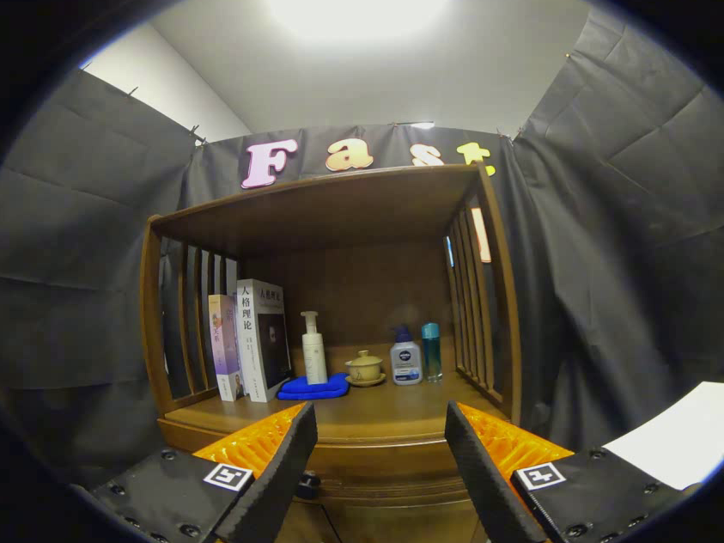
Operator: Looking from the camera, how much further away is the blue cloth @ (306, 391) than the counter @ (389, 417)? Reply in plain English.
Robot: Behind the counter @ (389, 417), at a greater camera distance, sits the blue cloth @ (306, 391), by 12.2 cm.
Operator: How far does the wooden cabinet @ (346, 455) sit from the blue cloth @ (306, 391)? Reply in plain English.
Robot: Measured point to point, the blue cloth @ (306, 391) and the wooden cabinet @ (346, 455) are 23.4 cm apart.
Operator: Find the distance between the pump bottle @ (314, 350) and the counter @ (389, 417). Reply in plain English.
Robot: Straight-line distance, the pump bottle @ (314, 350) to the counter @ (389, 417): 24.6 cm.
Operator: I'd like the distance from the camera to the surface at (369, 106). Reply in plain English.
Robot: The camera sees the surface at (369, 106) at a depth of 268.6 cm.
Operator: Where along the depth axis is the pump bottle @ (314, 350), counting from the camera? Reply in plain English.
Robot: The camera sees the pump bottle @ (314, 350) at a depth of 55.8 cm.
